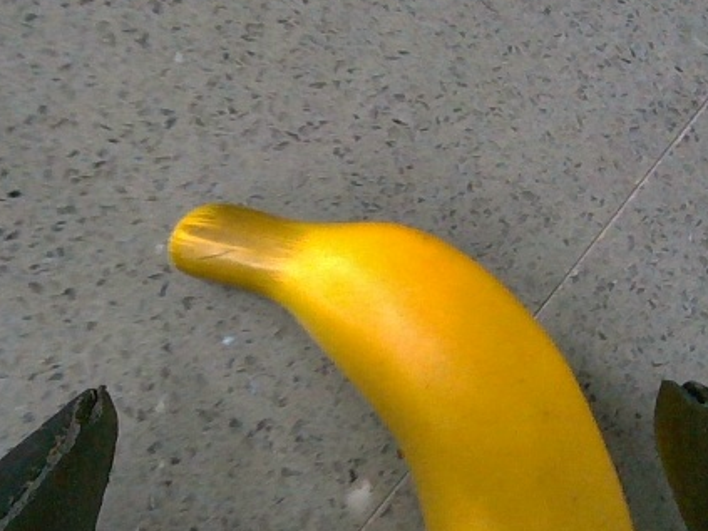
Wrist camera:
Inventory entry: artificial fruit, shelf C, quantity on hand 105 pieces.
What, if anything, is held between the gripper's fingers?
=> Nothing visible
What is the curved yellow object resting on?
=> It is resting on a speckled grey surface with a thin line running across it.
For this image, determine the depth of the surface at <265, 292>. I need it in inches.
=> 5.6 in
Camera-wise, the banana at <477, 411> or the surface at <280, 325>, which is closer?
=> The banana at <477, 411>
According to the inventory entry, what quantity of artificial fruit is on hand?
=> The entry lists 105 pieces on hand.
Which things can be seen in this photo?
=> A yellow banana, a speckled grey surface and two dark gripper fingertips are in view.
